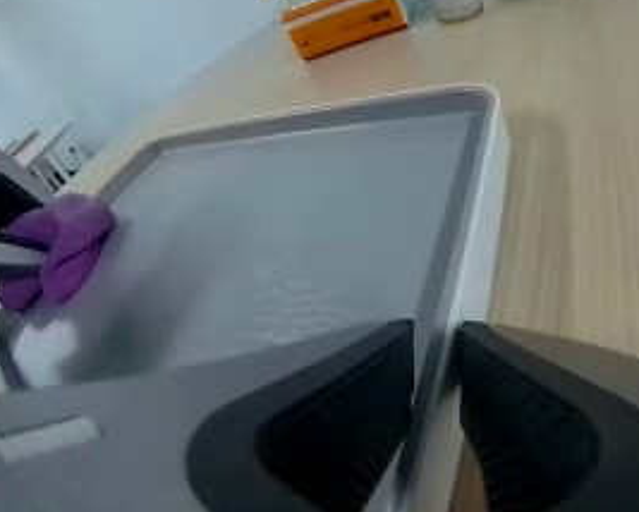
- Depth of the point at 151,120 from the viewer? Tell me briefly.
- The point at 151,120 sits about 64.8 cm away.
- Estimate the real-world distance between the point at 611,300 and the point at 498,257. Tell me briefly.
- Roughly 5.1 cm in a straight line.
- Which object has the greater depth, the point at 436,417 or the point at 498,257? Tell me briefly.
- I'd go with the point at 498,257.
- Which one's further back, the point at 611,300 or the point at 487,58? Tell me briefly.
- The point at 487,58, by depth.
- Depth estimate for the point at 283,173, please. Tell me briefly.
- It's 24.0 cm away.
